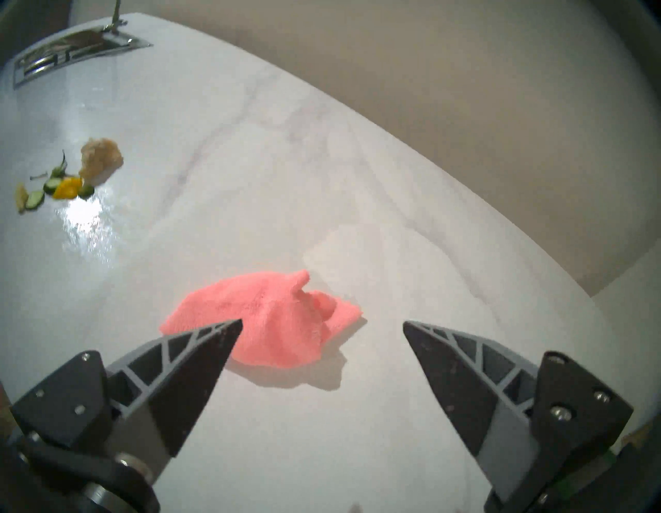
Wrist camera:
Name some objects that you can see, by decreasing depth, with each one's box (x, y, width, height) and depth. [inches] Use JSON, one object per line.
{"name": "beige ginger piece", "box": [79, 138, 44, 42], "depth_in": 10.3}
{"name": "green vegetable slice", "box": [78, 184, 17, 15], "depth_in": 9.8}
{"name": "pink cloth", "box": [160, 270, 202, 98], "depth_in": 8.2}

